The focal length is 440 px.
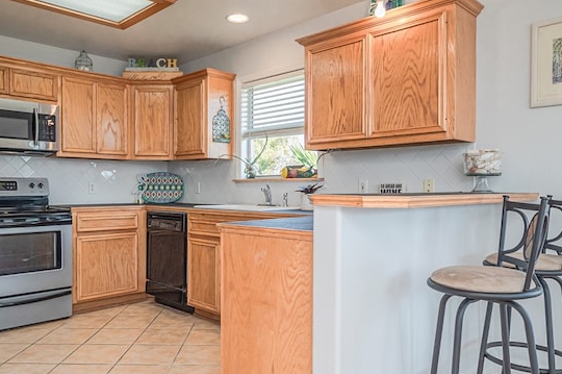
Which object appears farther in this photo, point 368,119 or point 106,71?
point 106,71

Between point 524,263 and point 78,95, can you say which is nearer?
point 524,263

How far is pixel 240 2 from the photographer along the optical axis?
130 inches

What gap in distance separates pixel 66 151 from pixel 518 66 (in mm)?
3608

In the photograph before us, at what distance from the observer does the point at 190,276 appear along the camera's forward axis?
3589mm

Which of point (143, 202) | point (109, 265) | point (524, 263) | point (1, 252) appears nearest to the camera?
point (524, 263)

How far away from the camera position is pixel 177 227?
3.72 meters

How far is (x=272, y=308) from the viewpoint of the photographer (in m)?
1.82

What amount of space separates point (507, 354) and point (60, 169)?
4.02 m

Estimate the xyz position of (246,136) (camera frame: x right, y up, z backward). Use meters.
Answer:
(-0.34, 0.48, -4.23)

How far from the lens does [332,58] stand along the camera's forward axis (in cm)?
307

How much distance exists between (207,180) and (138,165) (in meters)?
0.87

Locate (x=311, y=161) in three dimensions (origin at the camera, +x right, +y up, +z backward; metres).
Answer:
(0.26, 0.21, -3.74)

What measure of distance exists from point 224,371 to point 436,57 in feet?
6.73

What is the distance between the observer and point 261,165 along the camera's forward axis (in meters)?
4.14

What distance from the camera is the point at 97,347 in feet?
9.49

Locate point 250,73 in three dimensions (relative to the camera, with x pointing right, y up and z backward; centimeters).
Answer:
(-29, 107, -414)

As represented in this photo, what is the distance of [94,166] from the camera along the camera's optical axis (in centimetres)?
447

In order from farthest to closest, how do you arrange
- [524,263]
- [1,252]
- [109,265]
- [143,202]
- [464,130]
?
[143,202], [109,265], [1,252], [464,130], [524,263]

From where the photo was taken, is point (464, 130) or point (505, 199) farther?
point (464, 130)

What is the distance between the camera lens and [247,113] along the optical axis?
4.23 m

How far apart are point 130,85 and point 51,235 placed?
1.72 meters

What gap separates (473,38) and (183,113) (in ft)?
8.84
